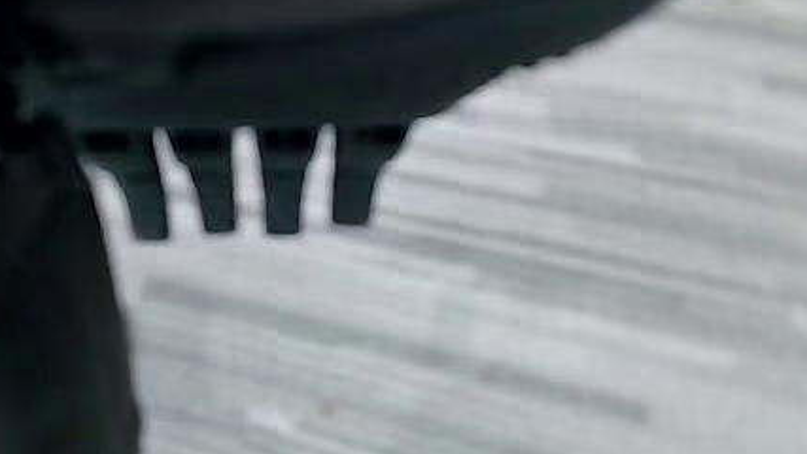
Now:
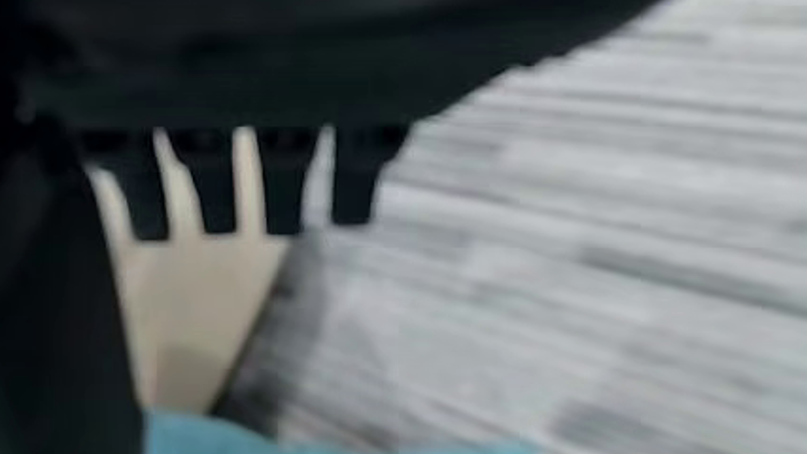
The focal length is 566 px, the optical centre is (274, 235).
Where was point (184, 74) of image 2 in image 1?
on the gripper
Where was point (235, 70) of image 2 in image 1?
on the gripper
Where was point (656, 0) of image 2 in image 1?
on the gripper
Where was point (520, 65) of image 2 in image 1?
on the gripper
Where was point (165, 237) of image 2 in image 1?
on the gripper
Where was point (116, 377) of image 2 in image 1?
on the gripper
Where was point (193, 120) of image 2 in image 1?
on the gripper
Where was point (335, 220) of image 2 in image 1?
on the gripper
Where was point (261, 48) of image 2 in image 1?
on the gripper
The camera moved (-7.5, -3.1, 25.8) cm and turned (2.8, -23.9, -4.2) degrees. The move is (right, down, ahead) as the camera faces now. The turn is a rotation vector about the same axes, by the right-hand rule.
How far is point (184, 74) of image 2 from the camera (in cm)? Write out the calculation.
Match in image 1: it moves with the camera, so can't triangulate
Depth by eye ≈ 6.6 cm
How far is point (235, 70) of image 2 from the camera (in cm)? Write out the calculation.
Match in image 1: it moves with the camera, so can't triangulate
Depth by eye ≈ 6.5 cm
